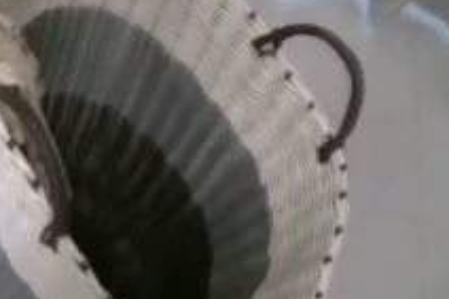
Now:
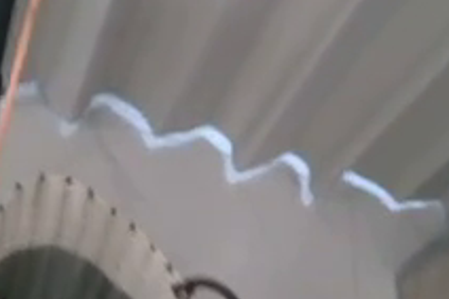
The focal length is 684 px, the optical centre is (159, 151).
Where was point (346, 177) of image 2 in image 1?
[407, 9]
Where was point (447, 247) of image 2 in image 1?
out of view
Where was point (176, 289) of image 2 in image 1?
[259, 43]
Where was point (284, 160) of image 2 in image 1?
out of view
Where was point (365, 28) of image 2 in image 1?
out of view
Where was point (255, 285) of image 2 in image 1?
hidden
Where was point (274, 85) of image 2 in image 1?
out of view
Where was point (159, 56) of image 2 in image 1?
out of view
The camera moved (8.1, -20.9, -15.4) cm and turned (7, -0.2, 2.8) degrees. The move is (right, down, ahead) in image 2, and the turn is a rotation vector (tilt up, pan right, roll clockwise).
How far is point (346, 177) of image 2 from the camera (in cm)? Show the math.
Same point in image 1: (407, 9)
Lens distortion: small
Corrected for the turn = (407, 9) rotated by (-7, 0.2, -2.8) degrees = (400, 83)
Parallax in y = 83 - 177 = -94 px
Pixels from centre = 83 - 151 = -68 px
Depth = (focal length * move down - pixels from centre * move ahead) / parallax = (684 * (-20.9) - (-68) * (-15.4)) / (-94) = (-14295.6 - 1047.2) / (-94) = -15342.8 / (-94) = 163.2 cm
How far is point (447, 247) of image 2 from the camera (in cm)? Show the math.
Same point in image 1: out of view, so can't triangulate
Depth by eye: about 148.4 cm
